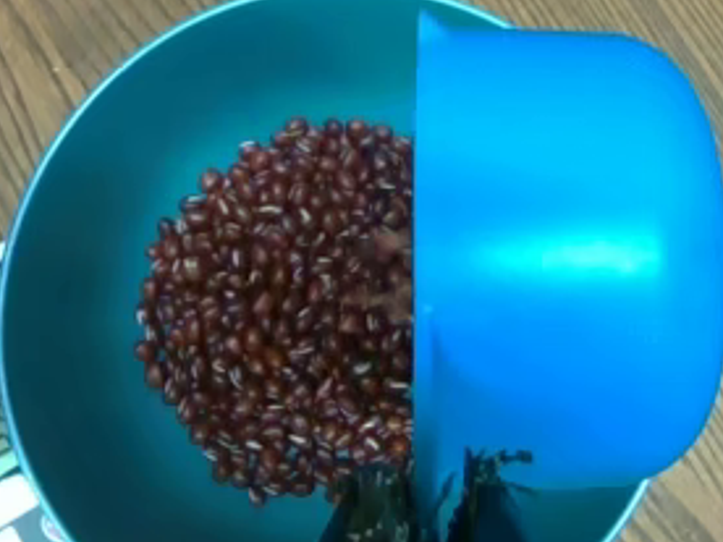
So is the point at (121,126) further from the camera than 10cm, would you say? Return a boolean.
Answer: True
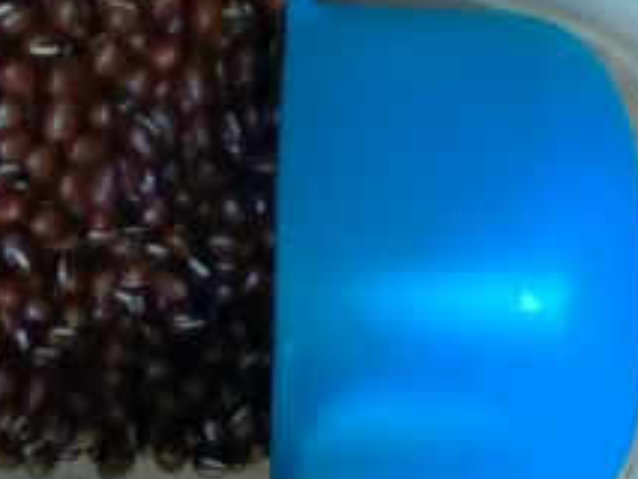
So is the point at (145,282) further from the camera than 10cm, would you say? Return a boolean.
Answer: True
